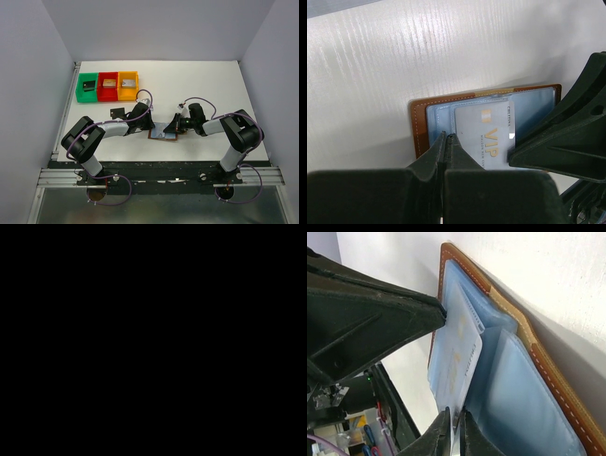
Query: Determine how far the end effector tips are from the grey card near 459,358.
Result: 3.2 centimeters.
